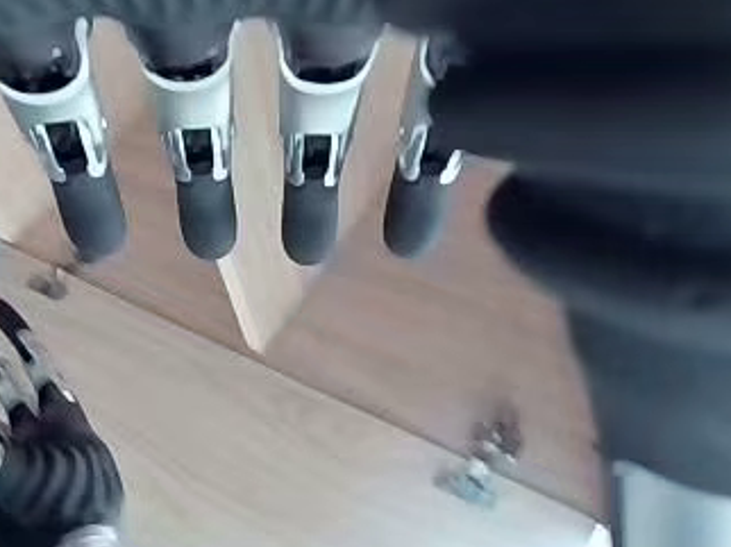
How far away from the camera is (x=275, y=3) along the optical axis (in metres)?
0.099

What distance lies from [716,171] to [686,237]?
0.014 metres

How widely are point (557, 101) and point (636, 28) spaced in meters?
0.011

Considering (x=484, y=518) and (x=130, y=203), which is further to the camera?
(x=130, y=203)

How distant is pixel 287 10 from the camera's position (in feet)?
0.332

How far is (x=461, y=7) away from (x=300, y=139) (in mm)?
76

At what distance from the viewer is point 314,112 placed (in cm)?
14.8

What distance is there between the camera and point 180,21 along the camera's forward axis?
0.105 metres

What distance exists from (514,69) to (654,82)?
0.015 meters

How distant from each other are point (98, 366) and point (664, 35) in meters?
0.784

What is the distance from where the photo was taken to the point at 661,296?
0.096 meters

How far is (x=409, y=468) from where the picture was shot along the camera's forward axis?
66.4 centimetres

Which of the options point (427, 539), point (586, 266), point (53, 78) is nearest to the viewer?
point (586, 266)

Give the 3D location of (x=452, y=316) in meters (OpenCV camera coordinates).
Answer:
(0.091, 0.047, 0.743)

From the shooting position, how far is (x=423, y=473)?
2.165ft

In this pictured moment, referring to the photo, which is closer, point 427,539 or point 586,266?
point 586,266

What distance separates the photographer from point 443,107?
95mm

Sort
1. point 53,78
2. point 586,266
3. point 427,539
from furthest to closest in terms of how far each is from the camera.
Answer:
point 427,539 > point 53,78 > point 586,266

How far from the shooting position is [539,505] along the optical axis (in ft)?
2.077

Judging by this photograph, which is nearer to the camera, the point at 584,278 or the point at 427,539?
the point at 584,278

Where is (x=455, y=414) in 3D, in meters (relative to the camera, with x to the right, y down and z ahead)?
(0.089, 0.141, 0.688)

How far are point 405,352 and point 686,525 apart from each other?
1.924 feet

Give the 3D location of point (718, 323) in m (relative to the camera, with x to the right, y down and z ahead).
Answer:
(0.045, 0.007, 0.094)
